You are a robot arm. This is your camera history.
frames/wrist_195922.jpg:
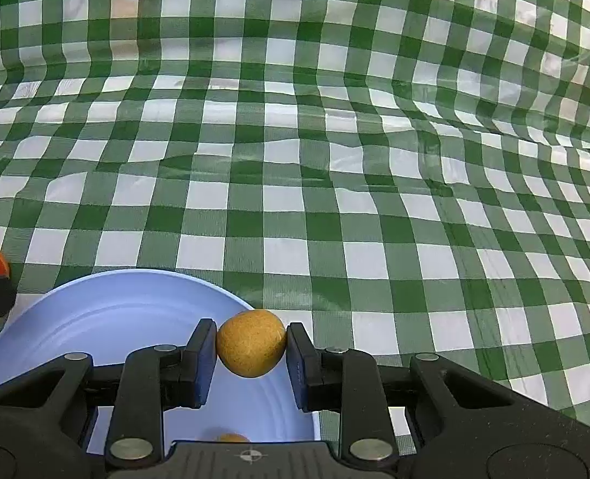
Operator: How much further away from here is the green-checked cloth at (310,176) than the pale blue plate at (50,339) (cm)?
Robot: 14.1 cm.
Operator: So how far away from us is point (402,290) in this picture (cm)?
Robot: 29.9 cm.
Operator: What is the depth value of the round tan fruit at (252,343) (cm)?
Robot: 13.0 cm.
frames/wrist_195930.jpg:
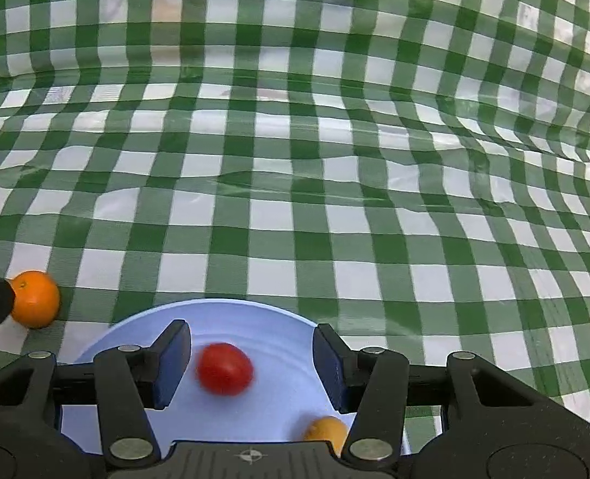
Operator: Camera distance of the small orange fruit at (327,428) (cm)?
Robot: 20.3 cm.
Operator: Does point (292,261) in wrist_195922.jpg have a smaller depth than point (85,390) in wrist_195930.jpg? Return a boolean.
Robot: False
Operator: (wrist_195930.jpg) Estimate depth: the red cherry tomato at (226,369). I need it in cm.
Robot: 21.2 cm.
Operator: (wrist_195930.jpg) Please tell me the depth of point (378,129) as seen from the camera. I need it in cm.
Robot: 40.6 cm.
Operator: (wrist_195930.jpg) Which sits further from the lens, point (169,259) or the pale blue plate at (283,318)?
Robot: Point (169,259).
